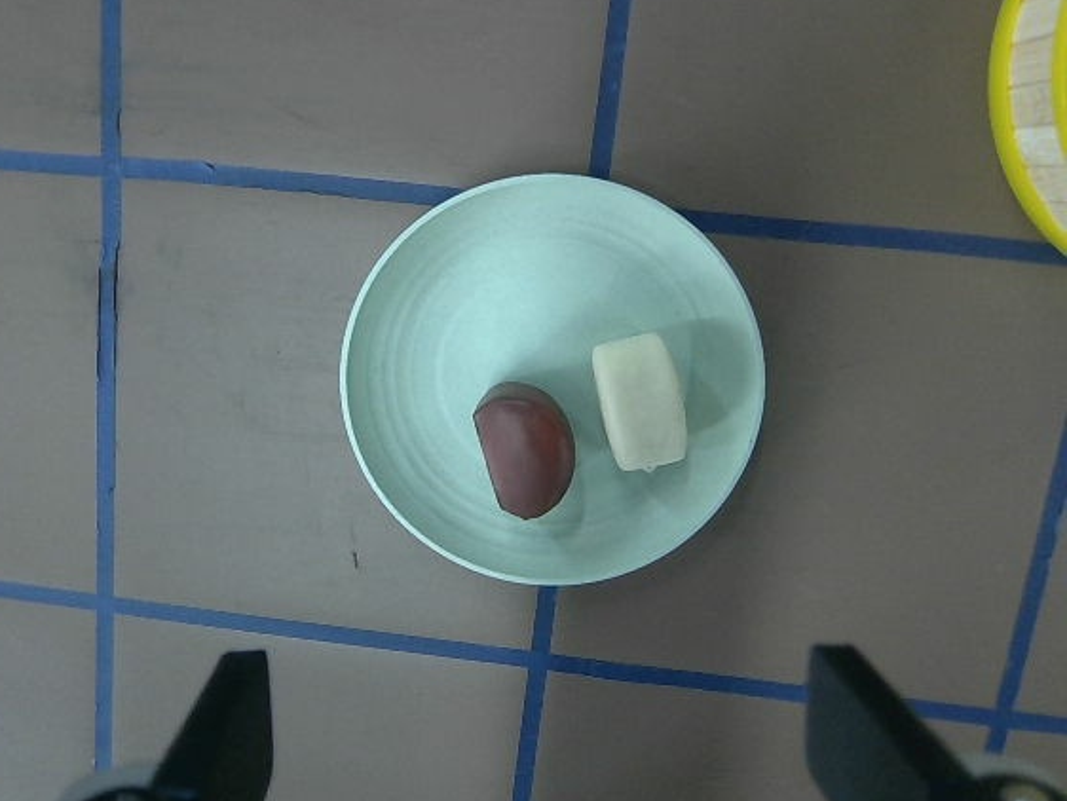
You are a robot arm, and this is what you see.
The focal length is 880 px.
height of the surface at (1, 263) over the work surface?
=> It's 0.0 centimetres up.
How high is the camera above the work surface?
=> It's 43.2 centimetres up.
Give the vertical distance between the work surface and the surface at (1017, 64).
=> Its height is 1.9 centimetres.
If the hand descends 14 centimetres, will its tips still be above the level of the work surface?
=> Yep
